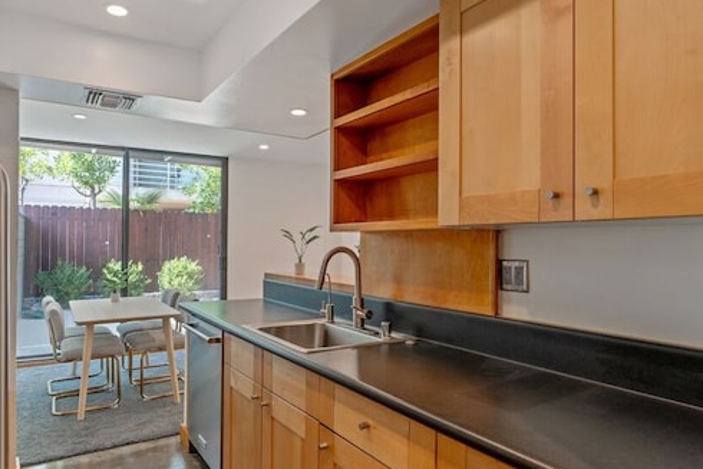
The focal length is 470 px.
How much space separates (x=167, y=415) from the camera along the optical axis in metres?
3.42

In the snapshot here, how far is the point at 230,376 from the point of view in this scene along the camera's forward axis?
2325 millimetres

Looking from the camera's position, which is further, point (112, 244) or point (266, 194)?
point (266, 194)

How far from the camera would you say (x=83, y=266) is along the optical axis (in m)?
4.92

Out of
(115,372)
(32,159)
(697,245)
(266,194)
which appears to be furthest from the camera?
(266,194)

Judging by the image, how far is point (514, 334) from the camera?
1.68 m

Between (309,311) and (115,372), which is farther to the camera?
(115,372)

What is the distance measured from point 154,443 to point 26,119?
115 inches

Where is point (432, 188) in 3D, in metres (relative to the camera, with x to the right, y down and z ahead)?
(0.36, -0.20, 2.12)

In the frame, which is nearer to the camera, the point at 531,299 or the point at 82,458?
the point at 531,299

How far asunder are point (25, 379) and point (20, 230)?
147 cm

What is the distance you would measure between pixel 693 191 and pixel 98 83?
8.94ft

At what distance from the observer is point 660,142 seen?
1083mm

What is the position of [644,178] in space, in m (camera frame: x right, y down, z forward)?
(0.65, -0.13, 1.10)

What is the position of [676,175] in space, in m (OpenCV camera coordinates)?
(0.69, -0.13, 1.05)

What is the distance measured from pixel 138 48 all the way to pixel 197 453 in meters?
2.46

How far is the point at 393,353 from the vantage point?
182 centimetres

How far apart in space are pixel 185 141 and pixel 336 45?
3141mm

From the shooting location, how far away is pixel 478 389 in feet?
4.59

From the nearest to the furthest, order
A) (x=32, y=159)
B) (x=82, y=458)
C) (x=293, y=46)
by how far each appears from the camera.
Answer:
(x=293, y=46) → (x=82, y=458) → (x=32, y=159)

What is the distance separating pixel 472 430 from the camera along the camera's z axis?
1.10m

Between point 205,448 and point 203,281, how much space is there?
325 centimetres

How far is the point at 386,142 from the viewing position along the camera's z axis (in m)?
2.34
